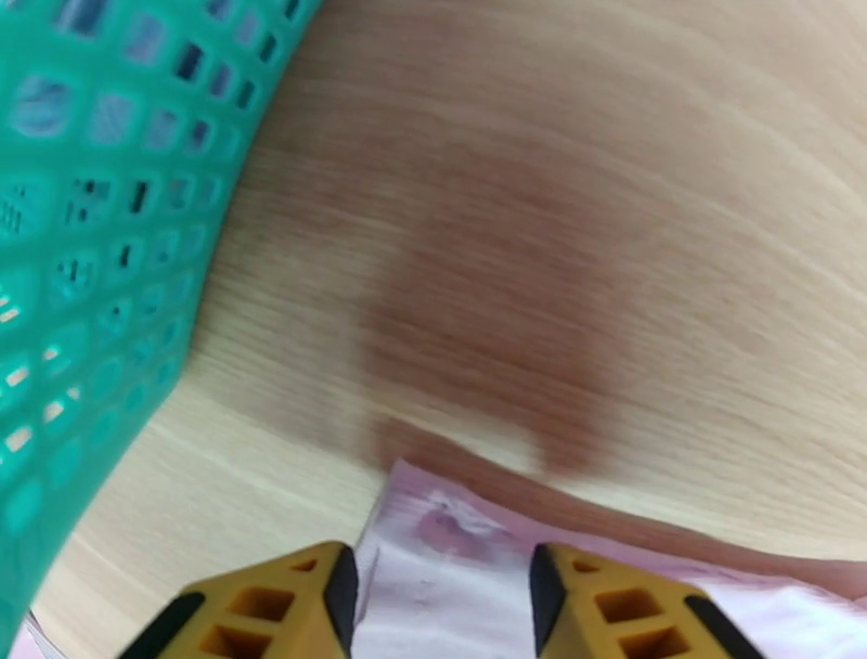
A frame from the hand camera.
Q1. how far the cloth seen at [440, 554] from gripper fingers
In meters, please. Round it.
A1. 0.02

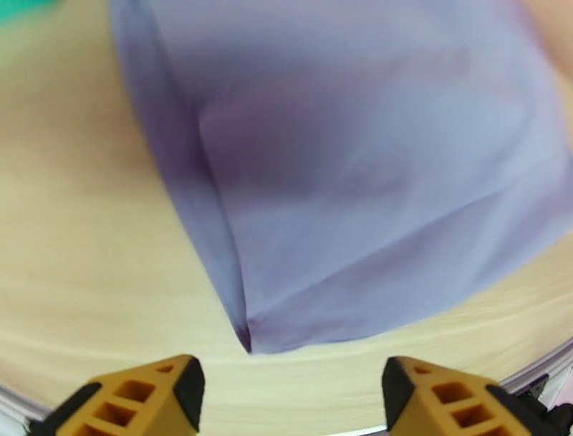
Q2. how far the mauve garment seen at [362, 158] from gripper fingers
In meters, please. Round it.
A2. 0.14

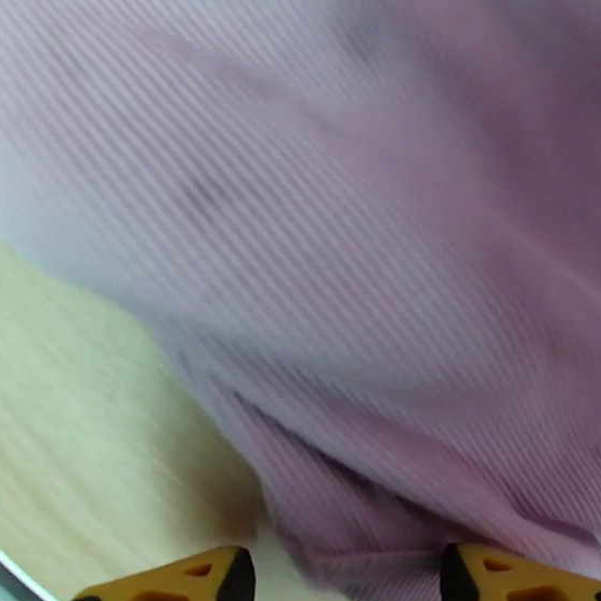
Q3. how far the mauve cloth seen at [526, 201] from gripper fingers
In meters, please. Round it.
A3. 0.08

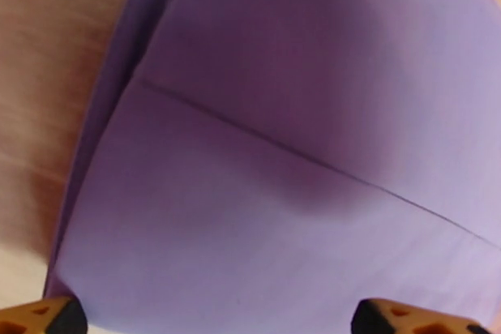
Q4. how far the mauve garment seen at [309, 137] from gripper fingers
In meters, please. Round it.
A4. 0.06

